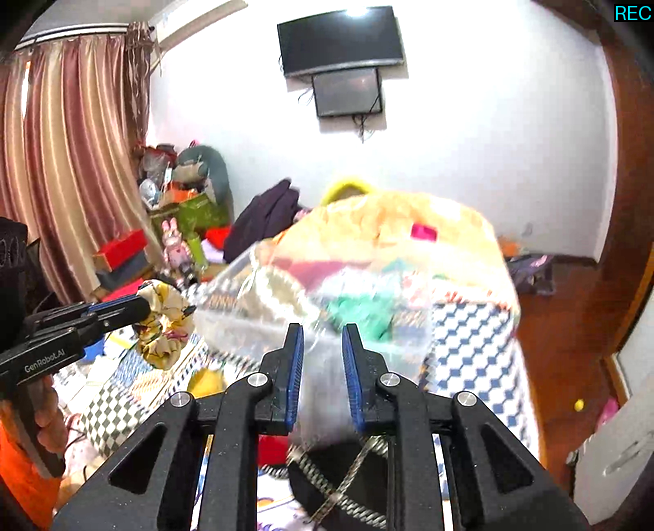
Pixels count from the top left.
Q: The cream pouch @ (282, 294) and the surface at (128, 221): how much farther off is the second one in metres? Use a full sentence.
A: From the camera, the surface at (128, 221) is more distant than the cream pouch @ (282, 294) by 1.175 m.
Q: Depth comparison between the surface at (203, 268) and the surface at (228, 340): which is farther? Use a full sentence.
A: Ranking the surface at (203, 268) and the surface at (228, 340) by depth, the farther comes out as the surface at (203, 268).
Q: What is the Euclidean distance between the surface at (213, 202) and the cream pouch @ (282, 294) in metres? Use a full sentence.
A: The 3D distance between the surface at (213, 202) and the cream pouch @ (282, 294) comes to 1.661 m.
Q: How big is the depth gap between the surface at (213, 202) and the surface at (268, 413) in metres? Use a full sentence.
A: The difference in camera distance, the surface at (213, 202) minus the surface at (268, 413), is 1.605 m.
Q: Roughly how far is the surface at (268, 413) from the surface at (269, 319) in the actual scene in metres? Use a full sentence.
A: As the crow flies, the surface at (268, 413) to the surface at (269, 319) is 0.189 m.
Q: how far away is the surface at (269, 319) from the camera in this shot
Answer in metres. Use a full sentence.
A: Looking through the camera, the surface at (269, 319) is about 0.251 m away.
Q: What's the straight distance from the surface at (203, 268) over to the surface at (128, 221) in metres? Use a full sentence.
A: In the real scene, the surface at (203, 268) and the surface at (128, 221) are separated by 1.026 m, point to point.
